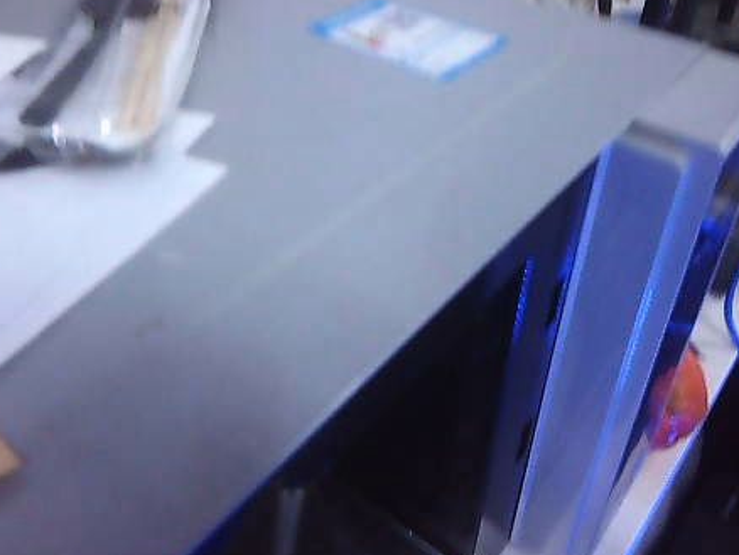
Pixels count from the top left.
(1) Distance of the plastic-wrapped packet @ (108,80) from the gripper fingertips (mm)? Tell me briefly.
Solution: The distance from the fingertips to the plastic-wrapped packet @ (108,80) is 173mm.
